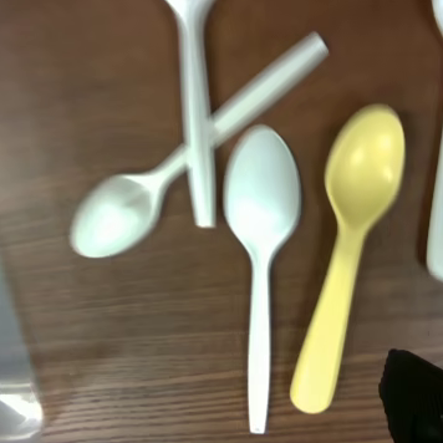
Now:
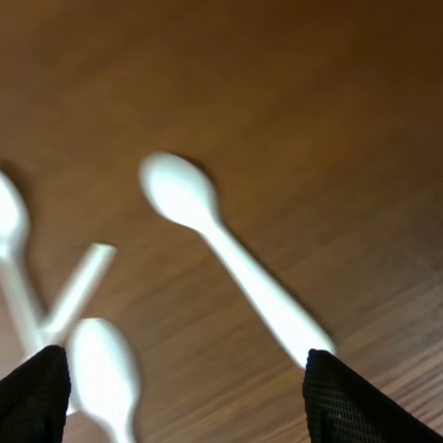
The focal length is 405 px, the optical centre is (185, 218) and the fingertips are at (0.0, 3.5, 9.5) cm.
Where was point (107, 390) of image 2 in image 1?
[259, 217]
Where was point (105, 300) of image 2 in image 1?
[290, 112]
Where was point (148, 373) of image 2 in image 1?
[309, 215]
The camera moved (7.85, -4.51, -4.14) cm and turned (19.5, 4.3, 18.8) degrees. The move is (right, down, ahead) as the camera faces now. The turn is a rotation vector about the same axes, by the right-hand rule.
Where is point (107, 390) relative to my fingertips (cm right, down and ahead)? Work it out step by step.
In image 1: (259, 217)
Lens distortion: small
Without the rotation = (259, 217) rotated by (-19.5, -4.3, -18.8) degrees = (250, 336)
Disparity in x = 250 − 107 = 143 px
Pixels from centre = 250 − 185 = 65 px
Depth = (focal length × move right − pixels from centre × move ahead) / disparity = (405 × 7.85 − 65 × (-4.14)) / 143 = (3179.25 − (-269.1)) / 143 = 3448.35 / 143 = 24.1 cm
Right of the camera = (x − centre x) × depth / focal length = (107 − 185) × 24.1 / 405 = -4.6 cm
Down from the camera = (y − centre y) × depth / focal length = (390 − 218) × 24.1 / 405 = 10.2 cm
Offset = (right, down, depth) − fingertips = (-4.6, 10.2, 24.1) − (0.0, 3.5, 9.5) = (-4.6, 6.7, 14.6) cm
If I closed now, would that point be between the fingertips? no
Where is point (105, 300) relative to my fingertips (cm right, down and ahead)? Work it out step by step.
In image 1: (290, 112)
Lens distortion: small
Without the rotation = (290, 112) rotated by (-19.5, -4.3, -18.8) degrees = (239, 229)
Disparity in x = 239 − 105 = 134 px
Pixels from centre = 239 − 185 = 54 px
Depth = (focal length × move right − pixels from centre × move ahead) / disparity = (405 × 7.85 − 54 × (-4.14)) / 134 = (3179.25 − (-223.56)) / 134 = 3402.81 / 134 = 25.4 cm
Right of the camera = (x − centre x) × depth / focal length = (105 − 185) × 25.4 / 405 = -5.0 cm
Down from the camera = (y − centre y) × depth / focal length = (300 − 218) × 25.4 / 405 = 5.1 cm
Offset = (right, down, depth) − fingertips = (-5.0, 5.1, 25.4) − (0.0, 3.5, 9.5) = (-5.0, 1.6, 15.9) cm
If I closed now, would that point be between the fingertips? no
